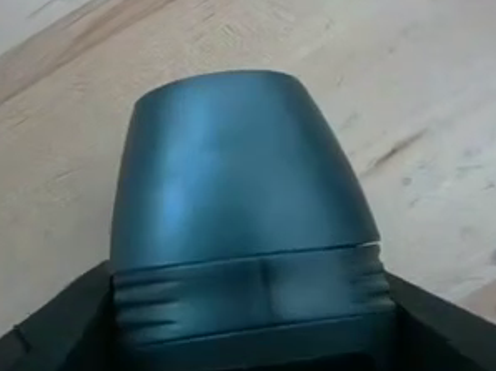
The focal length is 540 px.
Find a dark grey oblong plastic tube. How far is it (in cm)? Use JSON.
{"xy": [240, 187], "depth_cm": 8.0}
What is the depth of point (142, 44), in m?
0.127
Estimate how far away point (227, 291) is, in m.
0.077
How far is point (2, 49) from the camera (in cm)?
12.5
